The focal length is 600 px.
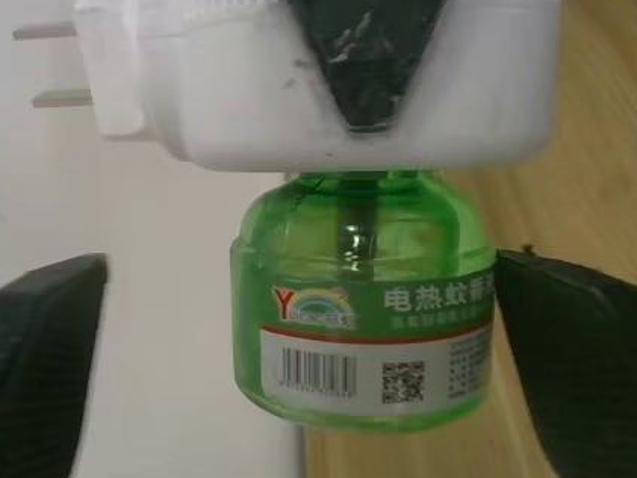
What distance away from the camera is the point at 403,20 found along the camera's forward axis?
0.066m

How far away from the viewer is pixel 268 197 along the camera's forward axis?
0.085 metres

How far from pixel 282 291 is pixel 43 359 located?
0.033 metres

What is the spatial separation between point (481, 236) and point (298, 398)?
0.122 ft

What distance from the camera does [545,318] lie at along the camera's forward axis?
0.087 meters

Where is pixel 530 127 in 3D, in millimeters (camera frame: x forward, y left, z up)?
(79, -27, 14)

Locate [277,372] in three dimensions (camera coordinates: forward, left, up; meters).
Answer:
(0.094, 0.007, -0.021)

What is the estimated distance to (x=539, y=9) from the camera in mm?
75

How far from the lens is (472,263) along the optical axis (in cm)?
8.7

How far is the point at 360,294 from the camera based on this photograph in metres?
0.085

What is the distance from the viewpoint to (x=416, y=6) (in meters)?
0.066

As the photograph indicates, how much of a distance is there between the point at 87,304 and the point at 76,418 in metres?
0.016

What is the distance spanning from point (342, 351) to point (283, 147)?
3.4 centimetres

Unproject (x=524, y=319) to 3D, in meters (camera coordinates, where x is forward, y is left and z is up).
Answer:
(0.091, -0.030, -0.012)

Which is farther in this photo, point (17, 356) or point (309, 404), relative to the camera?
point (309, 404)

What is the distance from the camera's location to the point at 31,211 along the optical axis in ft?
0.965

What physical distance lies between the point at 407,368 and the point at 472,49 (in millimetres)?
46

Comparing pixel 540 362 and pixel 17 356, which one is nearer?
pixel 17 356

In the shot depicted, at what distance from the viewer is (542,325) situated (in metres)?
0.088
